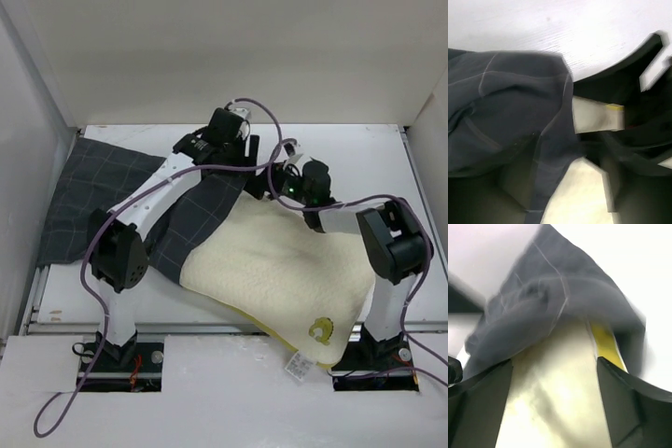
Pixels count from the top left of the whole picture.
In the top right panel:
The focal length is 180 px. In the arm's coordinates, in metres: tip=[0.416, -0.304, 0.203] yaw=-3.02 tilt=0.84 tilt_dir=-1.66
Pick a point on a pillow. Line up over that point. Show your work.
Pillow: pixel (524, 112)
Spot straight below the gripper: (548, 116)
Gap right in the image ≈ -0.039 m
Gap up in the image ≈ 0.011 m
Image right, in the arm's axes = (cos(yaw), sin(yaw)) = (cos(-3.02), sin(-3.02)) = (-0.993, -0.121)
Image up, in the arm's axes = (-sin(yaw), cos(yaw)) = (0.121, -0.993)
Move = gap right · image right + gap up · image up = -0.039 · (-0.993, -0.121) + 0.011 · (0.121, -0.993) = (0.040, -0.006) m
Target = tip + move = (0.416, -0.304) + (0.040, -0.006) = (0.456, -0.310) m
Length of the move = √(0.040² + (-0.006)²) = 0.040 m
Lined up to begin with (within 0.02 m)? 0.040 ≥ 0.02, so no
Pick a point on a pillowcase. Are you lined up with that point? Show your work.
Pillowcase: pixel (494, 102)
Spot straight below the gripper: (548, 116)
Gap right in the image ≈ -0.082 m
Gap up in the image ≈ 0.025 m
Image right, in the arm's axes = (cos(yaw), sin(yaw)) = (cos(-3.02), sin(-3.02)) = (-0.993, -0.121)
Image up, in the arm's axes = (-sin(yaw), cos(yaw)) = (0.121, -0.993)
Move = gap right · image right + gap up · image up = -0.082 · (-0.993, -0.121) + 0.025 · (0.121, -0.993) = (0.084, -0.015) m
Target = tip + move = (0.416, -0.304) + (0.084, -0.015) = (0.500, -0.319) m
Length of the move = √(0.084² + (-0.015)²) = 0.085 m
Lined up (within 0.02 m)? 0.085 ≥ 0.02, so no
